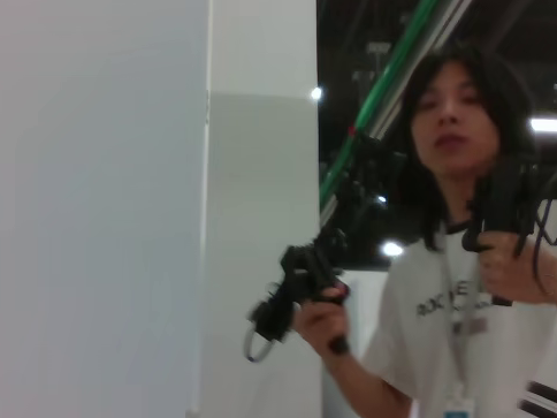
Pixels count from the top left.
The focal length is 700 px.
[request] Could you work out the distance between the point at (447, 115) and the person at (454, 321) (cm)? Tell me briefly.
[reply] Roughly 33.9 cm.
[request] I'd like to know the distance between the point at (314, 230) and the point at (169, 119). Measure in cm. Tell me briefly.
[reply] It's about 122.0 cm.
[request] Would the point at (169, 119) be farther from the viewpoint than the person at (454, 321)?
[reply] no
